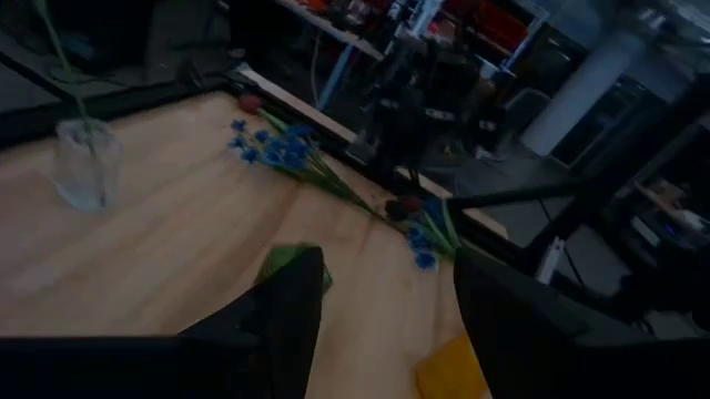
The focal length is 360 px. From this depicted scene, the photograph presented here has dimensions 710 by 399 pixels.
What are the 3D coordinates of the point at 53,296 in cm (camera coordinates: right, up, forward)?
(-24.5, -7.5, 28.7)

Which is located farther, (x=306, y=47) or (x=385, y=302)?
(x=306, y=47)

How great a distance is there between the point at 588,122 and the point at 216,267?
4.841 metres

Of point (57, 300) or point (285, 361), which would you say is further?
point (57, 300)

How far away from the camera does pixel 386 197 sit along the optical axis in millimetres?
717

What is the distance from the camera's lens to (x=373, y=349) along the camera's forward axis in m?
0.407

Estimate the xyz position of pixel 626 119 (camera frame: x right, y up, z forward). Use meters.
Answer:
(3.129, 0.978, 4.140)

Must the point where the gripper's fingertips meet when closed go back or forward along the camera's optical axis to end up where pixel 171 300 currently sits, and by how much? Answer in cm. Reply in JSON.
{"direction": "forward", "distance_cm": 22.4}

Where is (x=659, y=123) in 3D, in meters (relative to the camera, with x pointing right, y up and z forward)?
(0.503, 0.133, 0.592)

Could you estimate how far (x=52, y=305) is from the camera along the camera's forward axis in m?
0.282

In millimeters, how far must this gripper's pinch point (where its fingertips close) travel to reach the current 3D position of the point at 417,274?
472

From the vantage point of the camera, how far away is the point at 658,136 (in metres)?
0.598

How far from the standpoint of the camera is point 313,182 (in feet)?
2.014

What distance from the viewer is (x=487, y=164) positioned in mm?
3763

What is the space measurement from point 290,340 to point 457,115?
50.4 cm

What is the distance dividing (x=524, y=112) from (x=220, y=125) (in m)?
2.891

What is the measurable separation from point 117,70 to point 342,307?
2505 mm

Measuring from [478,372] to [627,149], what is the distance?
1.672ft

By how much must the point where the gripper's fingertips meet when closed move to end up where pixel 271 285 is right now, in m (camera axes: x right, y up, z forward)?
(-0.029, 0.001, -0.032)

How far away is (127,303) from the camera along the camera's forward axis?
311mm

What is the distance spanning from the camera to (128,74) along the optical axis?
2.233 meters

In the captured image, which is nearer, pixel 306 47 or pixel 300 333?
pixel 300 333

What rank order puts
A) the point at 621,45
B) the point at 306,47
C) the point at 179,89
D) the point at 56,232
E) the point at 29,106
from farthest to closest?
1. the point at 621,45
2. the point at 306,47
3. the point at 179,89
4. the point at 29,106
5. the point at 56,232

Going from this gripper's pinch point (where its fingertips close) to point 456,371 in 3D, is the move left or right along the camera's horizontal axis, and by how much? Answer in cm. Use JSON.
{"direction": "right", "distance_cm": 9.2}

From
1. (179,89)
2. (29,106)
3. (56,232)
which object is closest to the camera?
(56,232)

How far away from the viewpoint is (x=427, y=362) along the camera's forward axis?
1.305ft

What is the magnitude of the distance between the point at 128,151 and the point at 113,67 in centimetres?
227.3
